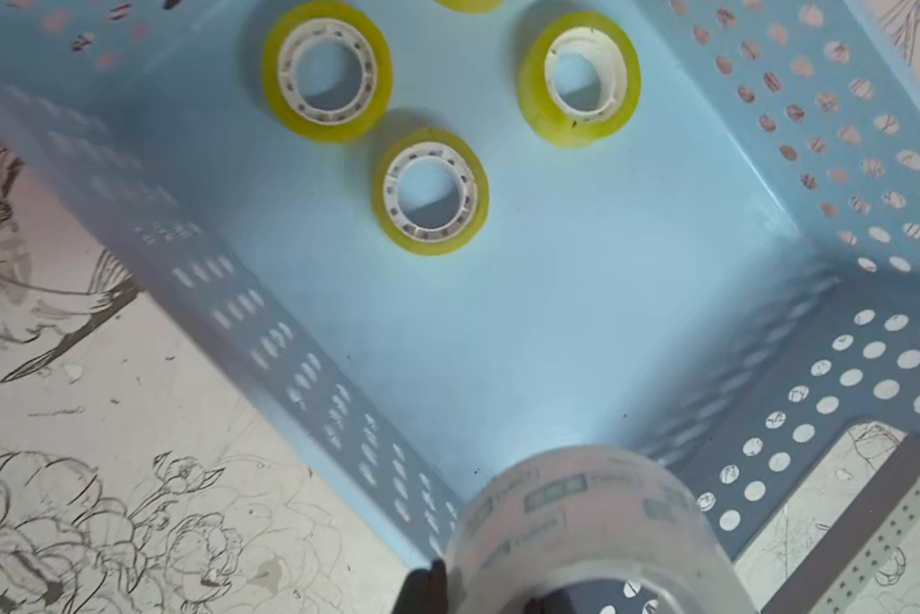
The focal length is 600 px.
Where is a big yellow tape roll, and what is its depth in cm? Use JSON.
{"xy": [327, 21], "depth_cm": 22.8}
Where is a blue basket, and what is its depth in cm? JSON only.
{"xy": [726, 283], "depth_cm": 27.6}
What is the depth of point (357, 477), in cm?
16.9
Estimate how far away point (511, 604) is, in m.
0.083
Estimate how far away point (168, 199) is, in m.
0.221
